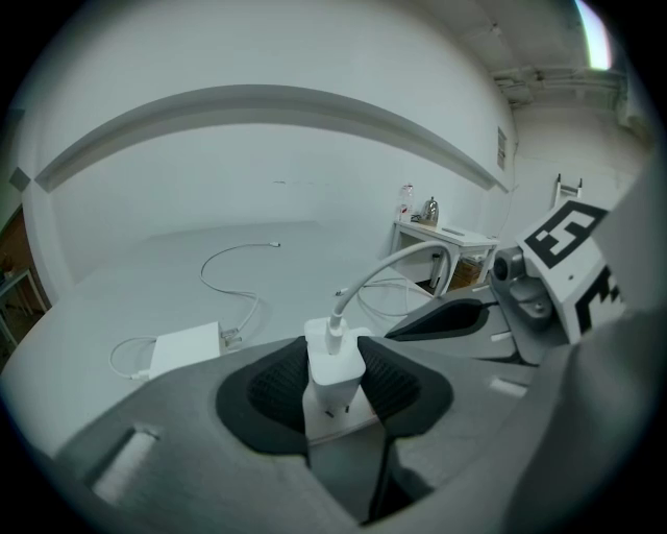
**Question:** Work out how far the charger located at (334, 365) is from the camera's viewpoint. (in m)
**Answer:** 0.086 m

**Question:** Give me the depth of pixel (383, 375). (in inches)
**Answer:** 2.8 in

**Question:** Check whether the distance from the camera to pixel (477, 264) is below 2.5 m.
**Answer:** Yes

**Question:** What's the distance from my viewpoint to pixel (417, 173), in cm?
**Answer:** 109.9 cm

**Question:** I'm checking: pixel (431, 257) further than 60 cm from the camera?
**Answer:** Yes

